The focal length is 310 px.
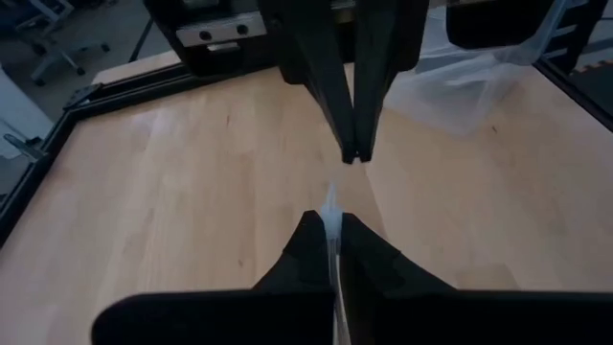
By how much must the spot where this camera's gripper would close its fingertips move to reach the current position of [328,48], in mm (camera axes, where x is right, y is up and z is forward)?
(-2, 69, 12)

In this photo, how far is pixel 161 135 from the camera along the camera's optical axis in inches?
18.86

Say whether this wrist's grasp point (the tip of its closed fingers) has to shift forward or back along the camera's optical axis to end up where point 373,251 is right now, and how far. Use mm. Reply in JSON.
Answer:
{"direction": "back", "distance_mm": 34}

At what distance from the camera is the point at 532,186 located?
0.962ft

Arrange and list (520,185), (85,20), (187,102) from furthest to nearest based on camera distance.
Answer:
(85,20)
(187,102)
(520,185)

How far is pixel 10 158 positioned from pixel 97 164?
92.31 inches

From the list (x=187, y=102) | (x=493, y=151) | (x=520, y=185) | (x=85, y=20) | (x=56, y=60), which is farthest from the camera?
(x=85, y=20)

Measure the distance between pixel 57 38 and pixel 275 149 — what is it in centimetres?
439.2

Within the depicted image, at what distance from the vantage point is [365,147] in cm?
11.0

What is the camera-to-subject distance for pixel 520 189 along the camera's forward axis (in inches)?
11.59

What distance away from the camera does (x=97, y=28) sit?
11.252 feet

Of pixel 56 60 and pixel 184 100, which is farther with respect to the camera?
pixel 56 60

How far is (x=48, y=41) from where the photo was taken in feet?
9.764

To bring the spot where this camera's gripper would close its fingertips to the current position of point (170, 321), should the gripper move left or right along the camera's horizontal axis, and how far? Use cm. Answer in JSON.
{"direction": "left", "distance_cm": 2.6}

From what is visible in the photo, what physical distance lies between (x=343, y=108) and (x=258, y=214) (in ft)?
0.820

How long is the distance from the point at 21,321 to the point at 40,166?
0.843 feet

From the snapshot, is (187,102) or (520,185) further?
(187,102)

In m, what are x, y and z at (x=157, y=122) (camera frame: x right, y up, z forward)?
(-0.247, 0.087, 0.506)

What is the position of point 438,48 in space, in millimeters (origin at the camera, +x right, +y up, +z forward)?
(137, 134, 325)

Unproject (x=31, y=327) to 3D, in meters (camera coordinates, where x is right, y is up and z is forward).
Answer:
(-0.283, -0.155, 0.314)

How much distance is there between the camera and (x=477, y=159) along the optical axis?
0.327 meters

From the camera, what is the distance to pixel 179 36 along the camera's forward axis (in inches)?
6.10

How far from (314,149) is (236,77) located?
24.7 centimetres

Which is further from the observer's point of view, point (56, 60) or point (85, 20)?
point (85, 20)

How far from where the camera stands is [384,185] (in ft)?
1.085

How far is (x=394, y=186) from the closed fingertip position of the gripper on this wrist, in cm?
23.3
